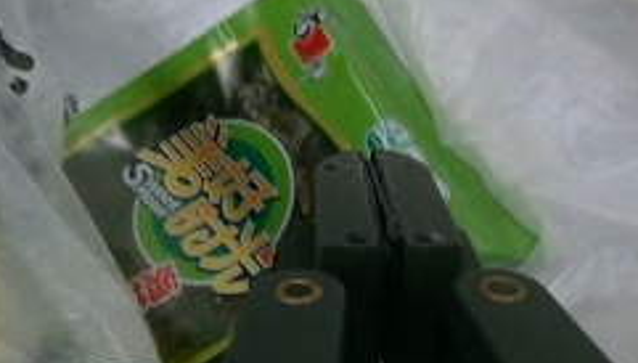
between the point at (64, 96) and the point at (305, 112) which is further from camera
The point at (64, 96).
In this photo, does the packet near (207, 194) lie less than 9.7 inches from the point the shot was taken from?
Yes.
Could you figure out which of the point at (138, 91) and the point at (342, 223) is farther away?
The point at (138, 91).
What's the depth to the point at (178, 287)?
About 6.3 inches.
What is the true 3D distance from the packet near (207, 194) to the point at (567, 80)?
About 4.4 inches.
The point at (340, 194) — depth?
About 3.7 inches.
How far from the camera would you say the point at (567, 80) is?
About 6.6 inches.
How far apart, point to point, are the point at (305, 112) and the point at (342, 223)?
About 3.3 inches.
